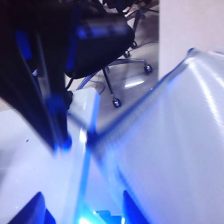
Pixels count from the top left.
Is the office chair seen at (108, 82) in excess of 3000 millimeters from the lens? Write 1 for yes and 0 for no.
0

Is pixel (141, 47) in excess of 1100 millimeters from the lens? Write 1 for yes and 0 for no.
1

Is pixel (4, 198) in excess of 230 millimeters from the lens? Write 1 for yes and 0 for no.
1

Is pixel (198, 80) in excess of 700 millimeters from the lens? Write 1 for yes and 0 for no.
0

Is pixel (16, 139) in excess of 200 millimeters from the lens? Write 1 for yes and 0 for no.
1

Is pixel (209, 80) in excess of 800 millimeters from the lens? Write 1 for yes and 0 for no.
0

